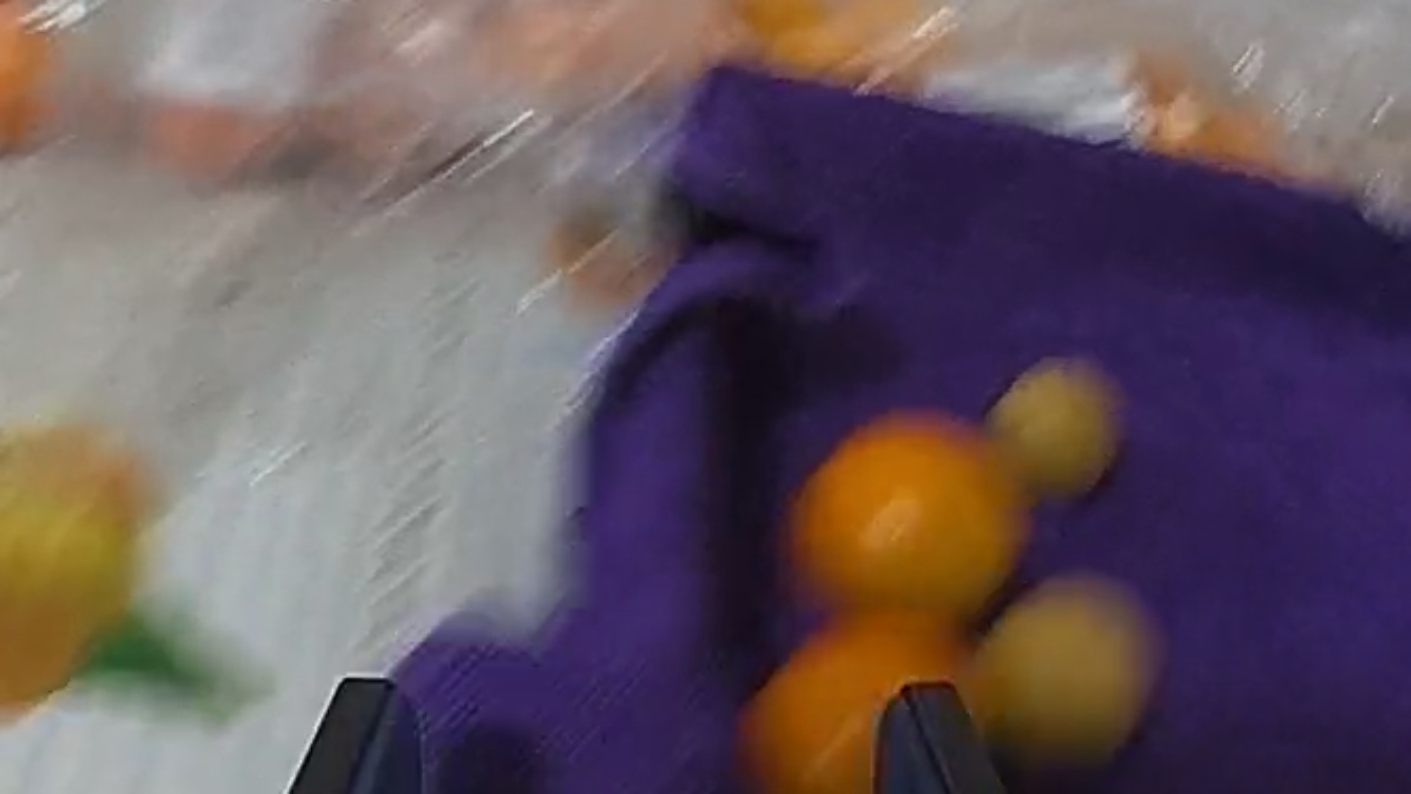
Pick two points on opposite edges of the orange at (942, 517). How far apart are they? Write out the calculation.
Physical size ~ 3.7 cm
Edge pixels: (794, 504), (1026, 525)
Size in the image = sqrt((1026 - 794)**2 + (525 - 504)**2) = 233 px
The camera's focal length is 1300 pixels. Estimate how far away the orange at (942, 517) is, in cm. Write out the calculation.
Depth = focal length * physical size / size in the image = 1300 * 3.7 / 233 = 20.6 cm
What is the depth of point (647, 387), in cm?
19.4
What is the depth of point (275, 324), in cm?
25.1
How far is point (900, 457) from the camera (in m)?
0.200
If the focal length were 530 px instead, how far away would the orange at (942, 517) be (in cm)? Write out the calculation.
Depth = focal length * physical size / size in the image = 530 * 3.7 / 233 = 8.4 cm
